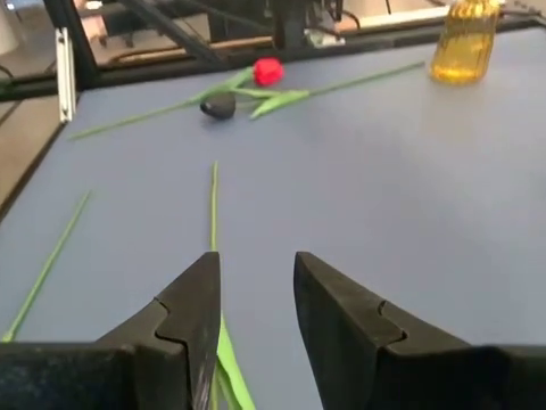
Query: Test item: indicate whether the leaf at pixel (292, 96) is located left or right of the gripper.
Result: right
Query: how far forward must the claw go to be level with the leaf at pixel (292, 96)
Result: about 44 cm
